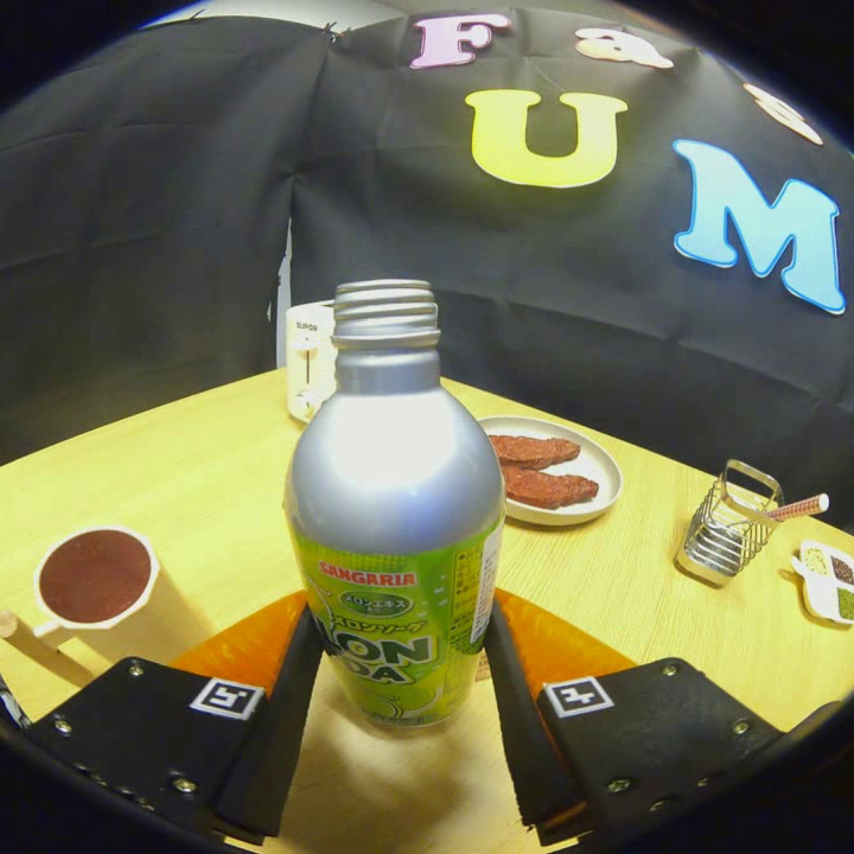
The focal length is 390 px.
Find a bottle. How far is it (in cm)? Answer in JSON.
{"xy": [394, 523], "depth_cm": 8.4}
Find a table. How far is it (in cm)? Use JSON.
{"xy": [203, 473], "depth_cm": 41.6}
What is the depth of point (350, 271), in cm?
86.3
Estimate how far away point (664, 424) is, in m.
0.539
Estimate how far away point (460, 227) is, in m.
0.646
